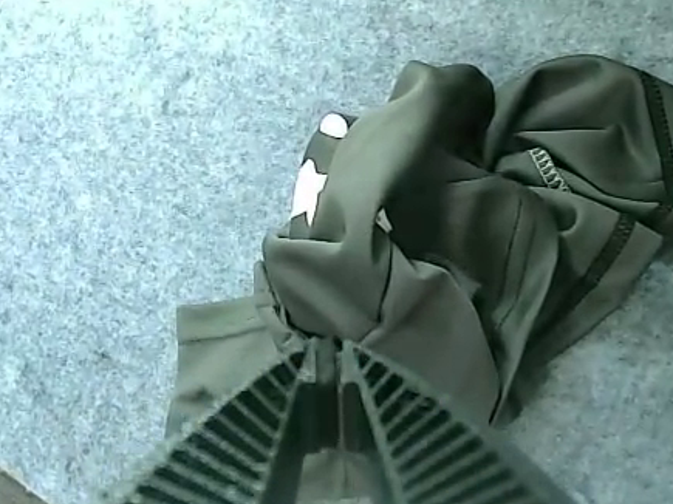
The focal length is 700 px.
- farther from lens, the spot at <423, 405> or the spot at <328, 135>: The spot at <328, 135>.
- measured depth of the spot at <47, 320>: 37.1 centimetres.
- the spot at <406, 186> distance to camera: 23.2 centimetres.
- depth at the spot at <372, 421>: 10.7 centimetres.
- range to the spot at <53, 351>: 36.8 centimetres.
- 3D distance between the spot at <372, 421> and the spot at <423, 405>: 0.9 centimetres.
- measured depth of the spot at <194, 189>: 35.2 centimetres.
